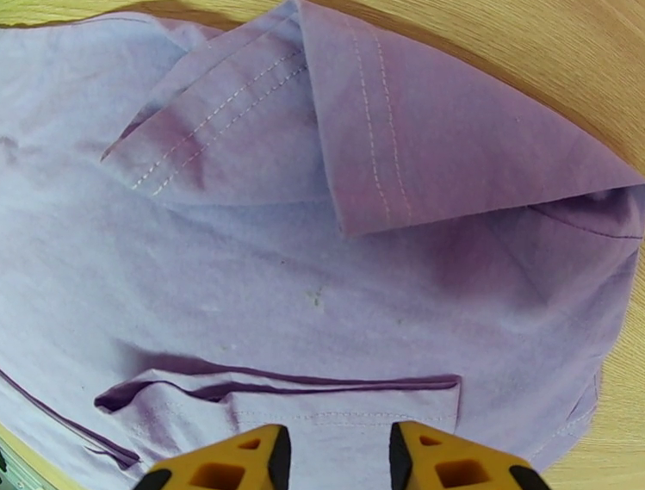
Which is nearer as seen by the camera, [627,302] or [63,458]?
[627,302]

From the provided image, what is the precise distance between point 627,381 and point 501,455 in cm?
14.4

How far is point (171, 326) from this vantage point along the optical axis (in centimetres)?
14.4

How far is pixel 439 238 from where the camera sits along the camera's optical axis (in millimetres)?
124

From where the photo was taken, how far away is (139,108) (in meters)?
0.124

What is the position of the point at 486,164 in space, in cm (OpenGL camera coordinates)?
(5.2, 2.6, -10.5)

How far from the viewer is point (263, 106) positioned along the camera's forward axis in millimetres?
110

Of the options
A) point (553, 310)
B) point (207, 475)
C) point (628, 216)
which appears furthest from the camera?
point (553, 310)

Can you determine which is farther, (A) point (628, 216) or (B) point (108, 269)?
(B) point (108, 269)

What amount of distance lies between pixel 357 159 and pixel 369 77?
0.027m

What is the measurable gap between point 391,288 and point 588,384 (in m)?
0.119

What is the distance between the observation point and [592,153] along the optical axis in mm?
101

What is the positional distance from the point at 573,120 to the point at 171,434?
0.236 m

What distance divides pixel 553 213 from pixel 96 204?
18.8 cm

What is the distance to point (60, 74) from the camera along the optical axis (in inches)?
4.85

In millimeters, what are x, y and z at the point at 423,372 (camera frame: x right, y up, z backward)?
(41, -52, -137)

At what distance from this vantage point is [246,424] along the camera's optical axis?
0.151m

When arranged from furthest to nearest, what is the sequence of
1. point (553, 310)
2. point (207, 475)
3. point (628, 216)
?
point (553, 310) > point (628, 216) > point (207, 475)

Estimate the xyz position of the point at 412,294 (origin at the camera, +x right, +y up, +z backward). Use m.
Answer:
(0.033, -0.018, -0.130)

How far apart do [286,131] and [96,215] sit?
9.5cm

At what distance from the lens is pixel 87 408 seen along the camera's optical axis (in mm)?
168

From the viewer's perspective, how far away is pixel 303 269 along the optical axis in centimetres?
13.2

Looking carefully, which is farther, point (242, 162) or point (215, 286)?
point (215, 286)
